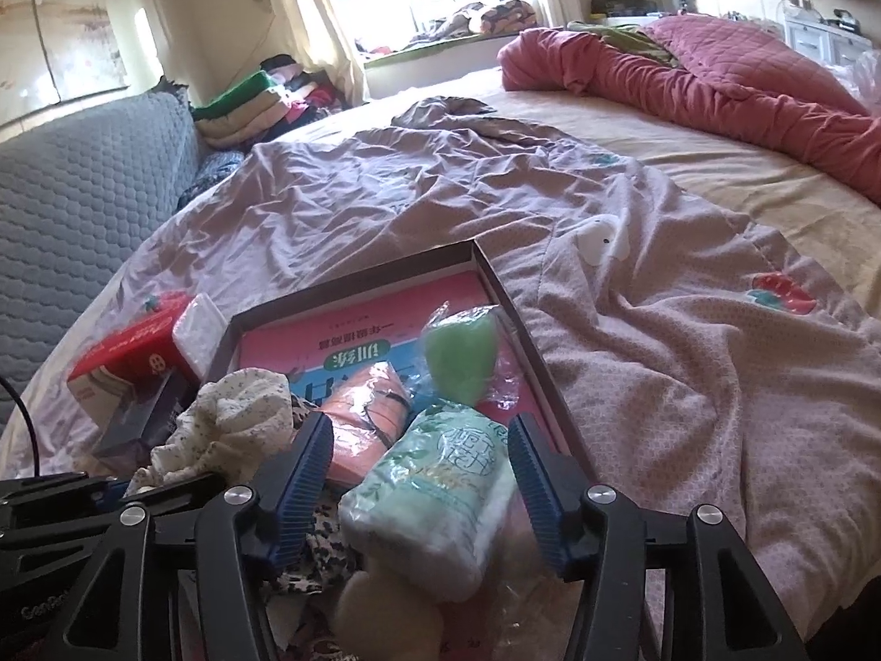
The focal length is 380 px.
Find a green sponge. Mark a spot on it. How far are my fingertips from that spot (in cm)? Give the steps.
Where the fingertips would meet: pixel (427, 426), depth ~ 12.9 cm
Green sponge: pixel (460, 345), depth ~ 20.2 cm
Forward = object depth - fingertip depth = 20.2 - 12.9 = 7.3 cm
Right of the fingertips ~ 1.8 cm
Down from the fingertips ~ -2.4 cm
Distance = sqrt(forward**2 + right**2 + down**2) = sqrt(7.3**2 + 1.8**2 + (-2.4)**2) = 7.9 cm
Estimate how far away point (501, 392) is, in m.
0.213
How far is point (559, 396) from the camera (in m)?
0.168
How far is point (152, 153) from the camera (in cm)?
109.7
